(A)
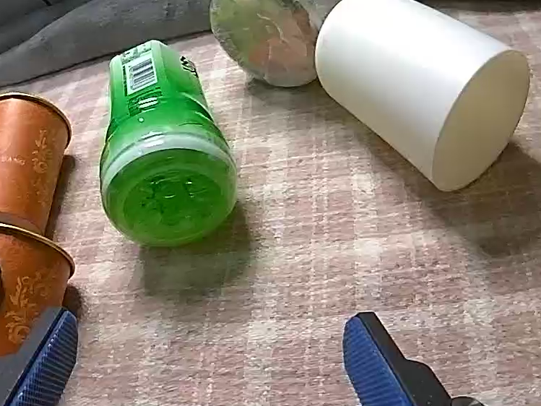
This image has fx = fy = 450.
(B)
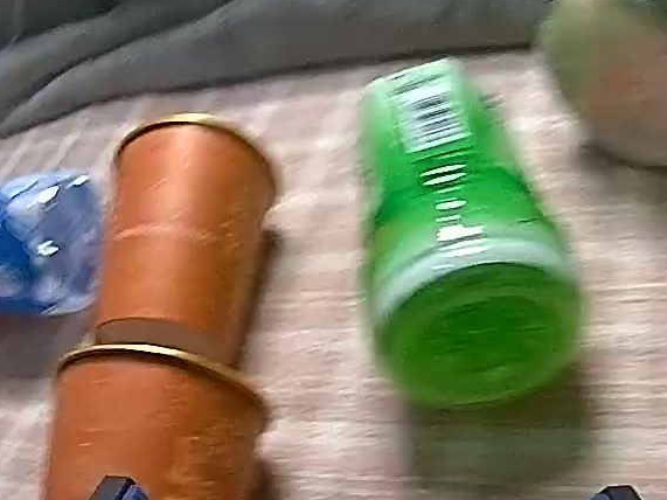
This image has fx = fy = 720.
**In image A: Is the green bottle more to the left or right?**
left

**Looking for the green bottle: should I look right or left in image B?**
right

